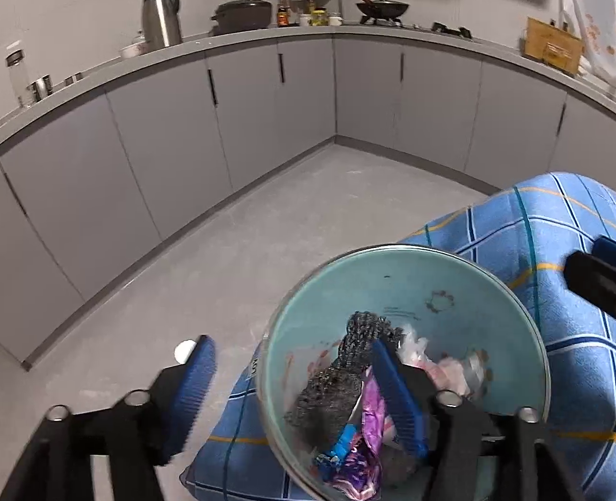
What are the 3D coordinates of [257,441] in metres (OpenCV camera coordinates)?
(-0.062, 0.242, 0.317)

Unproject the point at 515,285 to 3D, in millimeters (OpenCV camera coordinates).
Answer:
(208, 31, 240)

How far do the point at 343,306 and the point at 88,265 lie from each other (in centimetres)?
97.8

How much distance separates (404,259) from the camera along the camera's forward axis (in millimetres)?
265

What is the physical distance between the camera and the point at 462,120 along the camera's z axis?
1232 mm

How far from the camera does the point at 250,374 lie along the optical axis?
1.382 feet

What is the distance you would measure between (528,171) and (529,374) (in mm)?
1424

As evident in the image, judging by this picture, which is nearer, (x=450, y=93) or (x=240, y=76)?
(x=240, y=76)

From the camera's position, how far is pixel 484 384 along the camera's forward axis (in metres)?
0.225

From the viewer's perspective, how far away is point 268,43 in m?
1.062

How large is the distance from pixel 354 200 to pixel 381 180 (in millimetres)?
248

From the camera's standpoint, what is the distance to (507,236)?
27.7cm

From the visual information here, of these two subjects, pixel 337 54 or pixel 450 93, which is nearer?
pixel 450 93

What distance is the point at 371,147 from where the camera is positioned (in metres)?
1.691

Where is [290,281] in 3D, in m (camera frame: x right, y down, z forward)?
(-0.062, 0.108, 1.023)

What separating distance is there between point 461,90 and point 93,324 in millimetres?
1897

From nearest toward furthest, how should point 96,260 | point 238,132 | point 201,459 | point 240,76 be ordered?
point 201,459
point 96,260
point 240,76
point 238,132

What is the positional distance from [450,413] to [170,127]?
110.2 cm

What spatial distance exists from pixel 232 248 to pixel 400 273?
0.964 meters

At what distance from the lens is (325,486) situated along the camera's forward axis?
0.409 feet

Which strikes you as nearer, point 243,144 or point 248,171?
point 243,144

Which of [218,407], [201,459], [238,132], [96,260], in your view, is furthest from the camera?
[238,132]

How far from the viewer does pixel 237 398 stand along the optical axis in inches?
15.25
